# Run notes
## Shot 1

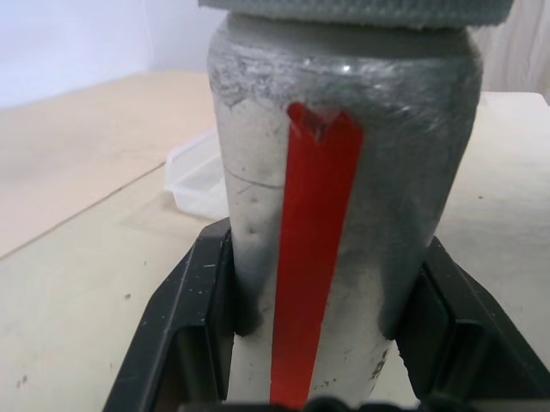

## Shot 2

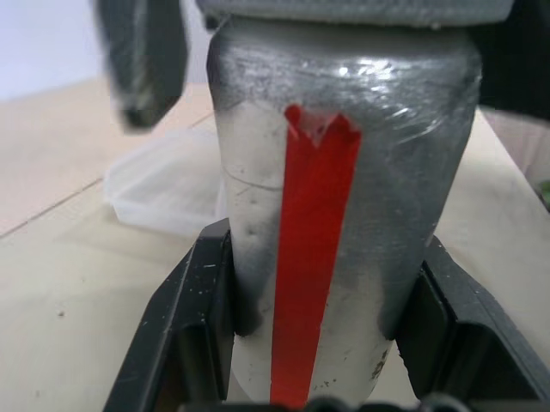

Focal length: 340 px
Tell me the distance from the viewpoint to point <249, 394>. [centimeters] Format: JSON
{"answer_cm": 9.5}

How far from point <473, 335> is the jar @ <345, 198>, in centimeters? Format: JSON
{"answer_cm": 3.5}

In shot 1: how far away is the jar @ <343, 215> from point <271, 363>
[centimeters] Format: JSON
{"answer_cm": 4.4}

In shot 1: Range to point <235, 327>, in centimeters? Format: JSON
{"answer_cm": 8.2}

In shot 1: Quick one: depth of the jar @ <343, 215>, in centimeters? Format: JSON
{"answer_cm": 5.6}

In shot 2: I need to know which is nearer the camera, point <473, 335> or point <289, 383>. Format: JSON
{"answer": "point <473, 335>"}

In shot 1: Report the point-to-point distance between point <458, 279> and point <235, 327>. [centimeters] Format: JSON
{"answer_cm": 5.1}

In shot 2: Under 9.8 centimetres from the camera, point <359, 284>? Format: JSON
{"answer": true}

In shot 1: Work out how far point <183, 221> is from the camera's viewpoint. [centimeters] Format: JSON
{"answer_cm": 25.4}

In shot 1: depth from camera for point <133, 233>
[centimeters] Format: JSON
{"answer_cm": 24.5}

